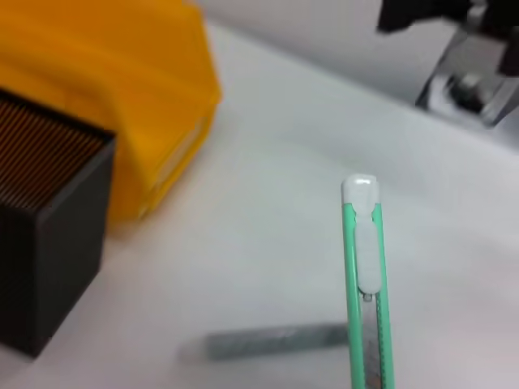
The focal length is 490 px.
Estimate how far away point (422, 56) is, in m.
0.64
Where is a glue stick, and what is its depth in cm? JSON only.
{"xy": [276, 340], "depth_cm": 30.7}
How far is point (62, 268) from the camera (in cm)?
25.3
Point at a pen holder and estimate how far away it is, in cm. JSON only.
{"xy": [40, 211], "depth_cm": 20.5}
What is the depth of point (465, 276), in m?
0.42
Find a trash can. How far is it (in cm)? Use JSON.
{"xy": [106, 105], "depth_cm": 27.7}
